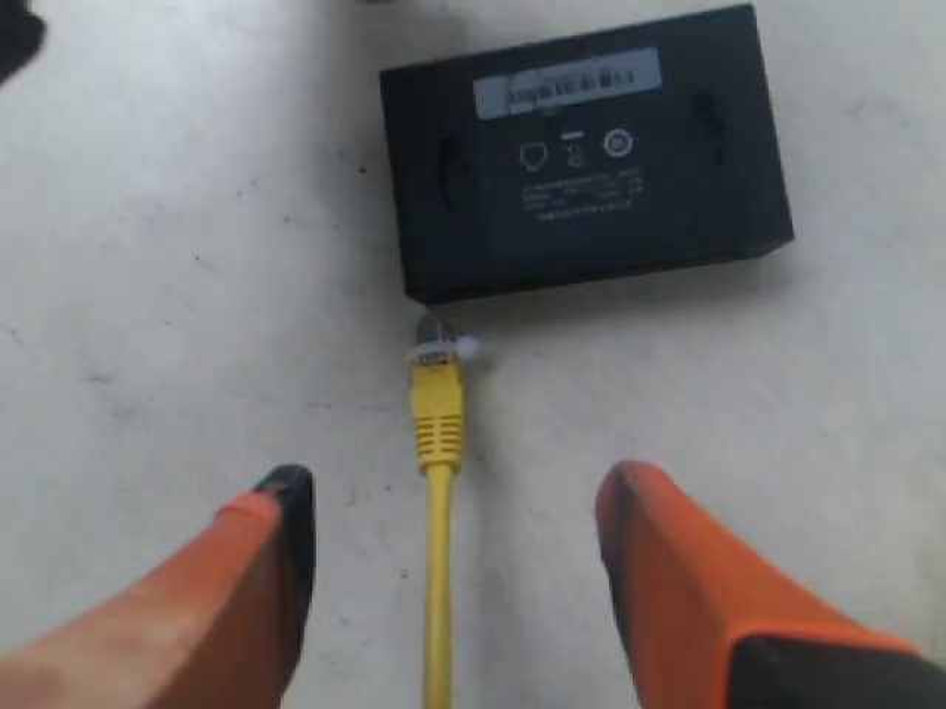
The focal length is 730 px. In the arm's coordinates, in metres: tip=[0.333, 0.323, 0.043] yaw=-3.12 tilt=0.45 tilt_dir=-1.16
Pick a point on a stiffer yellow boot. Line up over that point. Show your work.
Stiffer yellow boot: pixel (438, 421)
Spot straight below the gripper: (505, 470)
Error right in the picture ~ -0.013 m
Error up in the picture ~ 0.012 m
Picture right, in the arm's axes = (cos(yaw), sin(yaw)) = (cos(-3.12), sin(-3.12)) = (-1.000, -0.022)
Picture up, in the arm's axes = (-sin(yaw), cos(yaw)) = (0.022, -1.000)
Move = error right * picture right + error up * picture up = -0.013 * (-1.000, -0.022) + 0.012 * (0.022, -1.000) = (0.013, -0.012) m
Target = tip + move = (0.333, 0.323) + (0.013, -0.012) = (0.346, 0.311) m
Distance to move = sqrt(0.013**2 + (-0.012)**2) = 0.018 m
Already lined up (within 0.02 m)? 0.018 < 0.02, so yes
